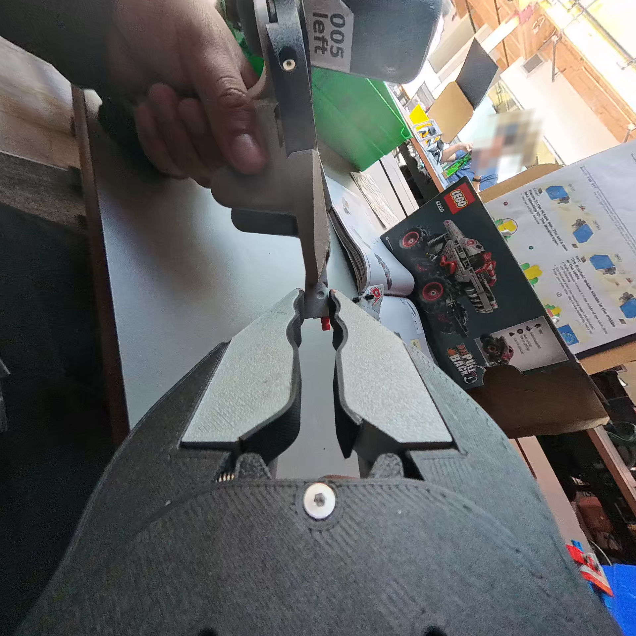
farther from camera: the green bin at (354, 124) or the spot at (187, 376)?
green bin at (354, 124)
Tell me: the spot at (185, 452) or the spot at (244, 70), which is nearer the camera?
spot at (185, 452)
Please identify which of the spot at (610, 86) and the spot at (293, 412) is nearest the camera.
spot at (293, 412)
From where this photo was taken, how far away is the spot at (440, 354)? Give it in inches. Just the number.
15.3
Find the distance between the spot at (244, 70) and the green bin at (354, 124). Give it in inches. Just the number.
12.9
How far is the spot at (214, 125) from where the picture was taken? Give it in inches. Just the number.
5.2
